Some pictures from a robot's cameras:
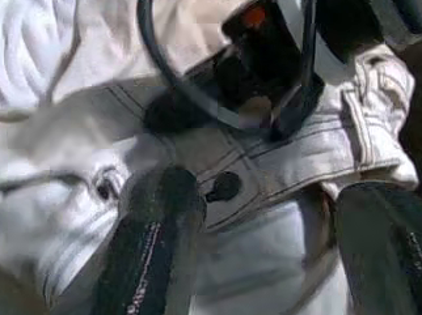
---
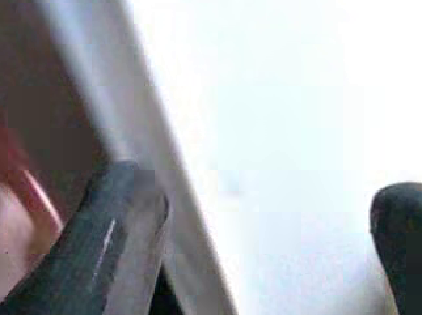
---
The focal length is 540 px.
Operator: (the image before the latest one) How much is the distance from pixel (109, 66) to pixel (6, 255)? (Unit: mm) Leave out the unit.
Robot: 188
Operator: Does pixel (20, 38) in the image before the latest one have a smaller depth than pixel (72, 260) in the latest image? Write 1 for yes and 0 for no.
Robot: 0
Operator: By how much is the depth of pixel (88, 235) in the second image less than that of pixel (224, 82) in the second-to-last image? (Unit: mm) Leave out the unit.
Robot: 212
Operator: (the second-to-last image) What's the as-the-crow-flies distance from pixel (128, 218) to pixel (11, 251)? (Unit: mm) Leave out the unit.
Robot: 200
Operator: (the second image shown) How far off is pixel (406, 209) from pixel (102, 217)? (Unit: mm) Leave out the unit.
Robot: 51
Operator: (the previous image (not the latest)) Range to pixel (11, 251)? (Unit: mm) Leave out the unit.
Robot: 256
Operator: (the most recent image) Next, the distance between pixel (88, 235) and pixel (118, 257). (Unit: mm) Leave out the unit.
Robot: 5
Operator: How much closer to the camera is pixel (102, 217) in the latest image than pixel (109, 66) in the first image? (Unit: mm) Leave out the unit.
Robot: 325
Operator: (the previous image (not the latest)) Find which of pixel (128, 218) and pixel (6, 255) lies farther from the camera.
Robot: pixel (6, 255)
